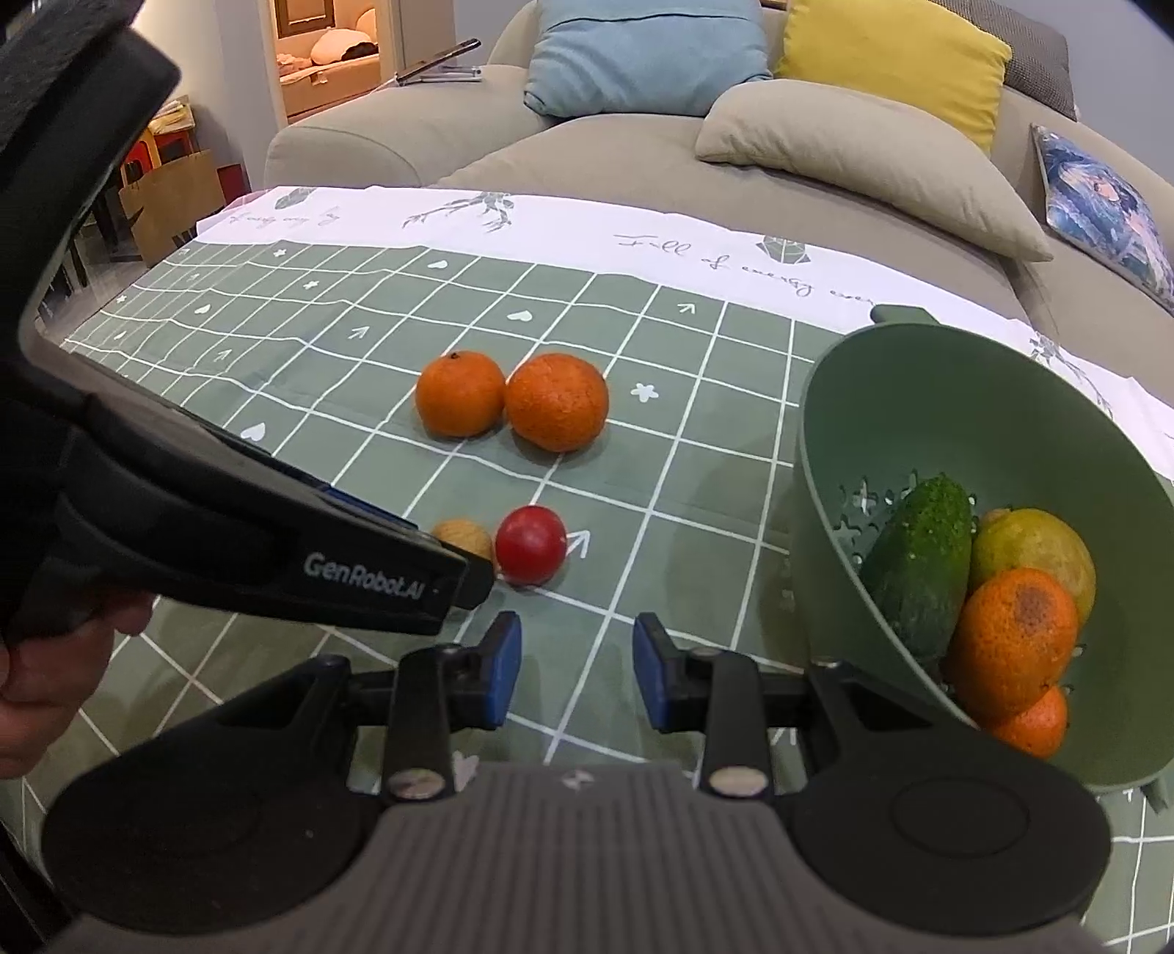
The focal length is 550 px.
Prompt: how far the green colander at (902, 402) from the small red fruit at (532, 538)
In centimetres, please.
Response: 17

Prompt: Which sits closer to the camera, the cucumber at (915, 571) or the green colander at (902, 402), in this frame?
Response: cucumber

